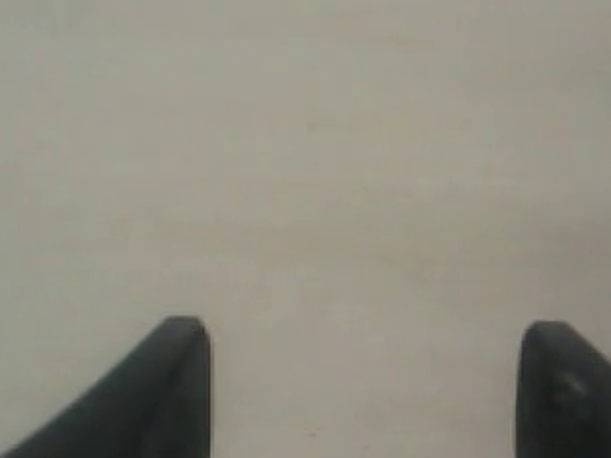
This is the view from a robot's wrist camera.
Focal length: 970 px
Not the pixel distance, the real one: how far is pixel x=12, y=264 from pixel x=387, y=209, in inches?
6.3
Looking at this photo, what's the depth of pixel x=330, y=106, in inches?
20.0
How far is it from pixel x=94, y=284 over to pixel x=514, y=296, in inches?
6.6
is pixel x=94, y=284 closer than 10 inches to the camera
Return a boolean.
false
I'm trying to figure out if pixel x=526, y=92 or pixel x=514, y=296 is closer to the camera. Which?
pixel x=514, y=296
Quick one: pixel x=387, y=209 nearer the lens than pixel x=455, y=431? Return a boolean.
false
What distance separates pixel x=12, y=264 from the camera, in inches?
16.4
